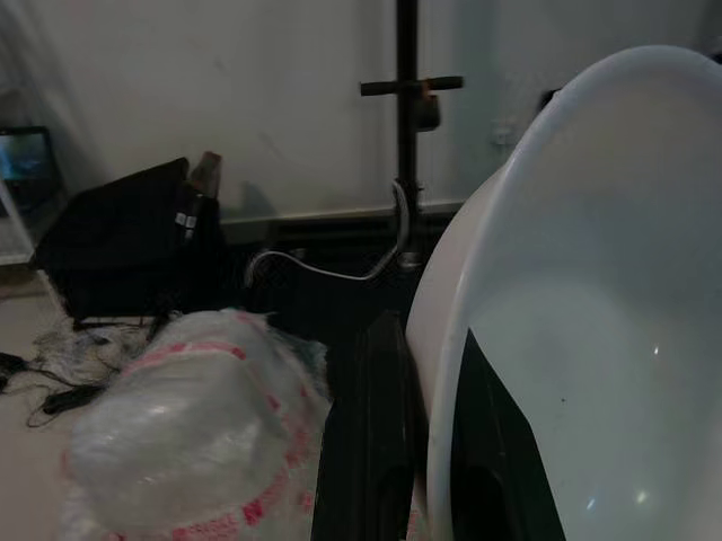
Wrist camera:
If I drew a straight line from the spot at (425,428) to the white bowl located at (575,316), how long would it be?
8.6 centimetres
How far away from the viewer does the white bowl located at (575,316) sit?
13.4 centimetres
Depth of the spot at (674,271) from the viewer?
13.7 centimetres
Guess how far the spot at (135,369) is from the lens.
78.6 centimetres
